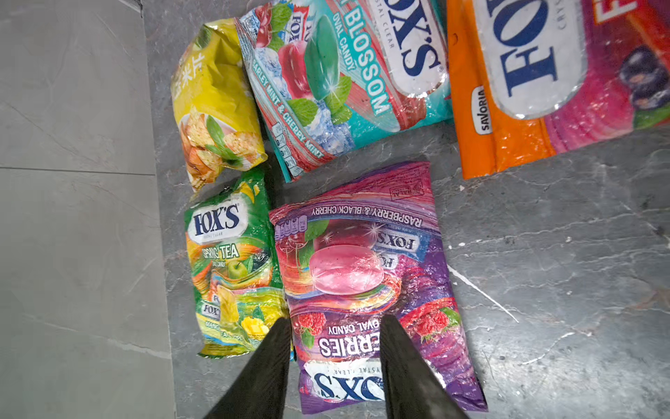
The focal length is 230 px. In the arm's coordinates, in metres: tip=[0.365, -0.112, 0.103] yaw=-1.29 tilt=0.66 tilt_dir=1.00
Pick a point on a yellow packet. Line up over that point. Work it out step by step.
Yellow packet: pixel (213, 98)
Spot straight below the gripper: (380, 284)
Offset right in the picture ≈ -0.126 m
Offset up in the picture ≈ 0.126 m
Picture right, in the arm's axes = (cos(yaw), sin(yaw)) = (cos(-1.29), sin(-1.29)) = (0.277, -0.961)
Picture up, in the arm's axes = (-sin(yaw), cos(yaw)) = (0.961, 0.277)
Move = offset right × picture right + offset up × picture up = -0.126 × (0.277, -0.961) + 0.126 × (0.961, 0.277) = (0.086, 0.156) m
Target = tip + move = (0.365, -0.112) + (0.086, 0.156) = (0.451, 0.044) m
Distance to move = √(0.086² + 0.156²) = 0.178 m
Already lined up (within 0.02 m)? 0.178 ≥ 0.02, so no
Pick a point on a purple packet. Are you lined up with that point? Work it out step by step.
Purple packet: pixel (359, 240)
Spot straight below the gripper: (380, 284)
Offset right in the picture ≈ -0.015 m
Offset up in the picture ≈ 0.025 m
Picture right, in the arm's axes = (cos(yaw), sin(yaw)) = (cos(-1.29), sin(-1.29)) = (0.277, -0.961)
Picture up, in the arm's axes = (-sin(yaw), cos(yaw)) = (0.961, 0.277)
Move = offset right × picture right + offset up × picture up = -0.015 × (0.277, -0.961) + 0.025 × (0.961, 0.277) = (0.020, 0.021) m
Target = tip + move = (0.365, -0.112) + (0.020, 0.021) = (0.385, -0.091) m
Distance to move = √(0.020² + 0.021²) = 0.029 m
Lined up (within 0.02 m)? 0.029 ≥ 0.02, so no
